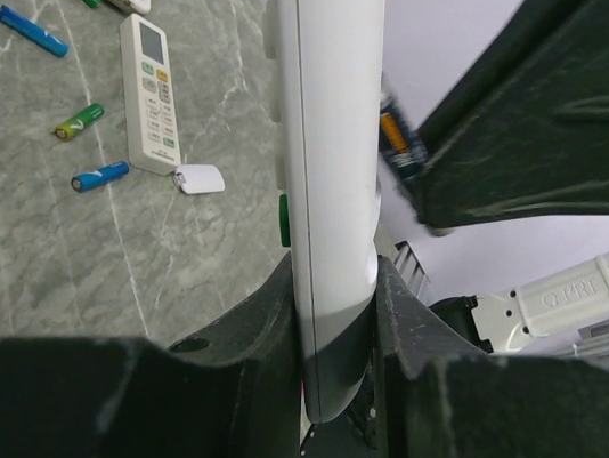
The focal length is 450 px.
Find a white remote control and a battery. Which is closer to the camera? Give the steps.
White remote control: at (153, 139), depth ~ 35.0 cm
Battery: at (92, 179), depth ~ 30.1 cm
Comparison: 30.1 < 35.0
Closer: battery
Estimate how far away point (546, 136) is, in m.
0.10
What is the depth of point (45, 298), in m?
0.25
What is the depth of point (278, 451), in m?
0.08
